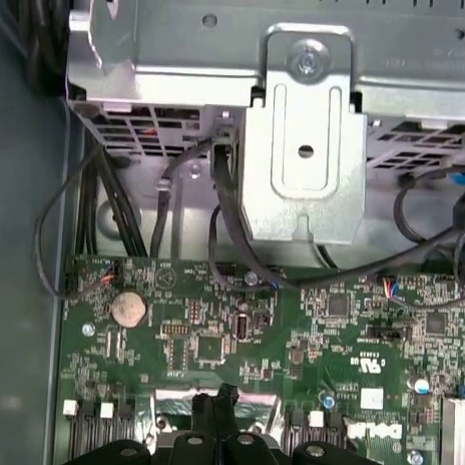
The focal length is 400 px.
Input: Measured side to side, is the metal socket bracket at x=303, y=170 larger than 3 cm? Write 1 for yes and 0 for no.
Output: 1
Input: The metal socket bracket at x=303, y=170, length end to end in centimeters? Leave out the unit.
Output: 8.8
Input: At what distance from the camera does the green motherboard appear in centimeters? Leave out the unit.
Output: 23.4
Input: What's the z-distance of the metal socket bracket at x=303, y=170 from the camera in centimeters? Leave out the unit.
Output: 15.7
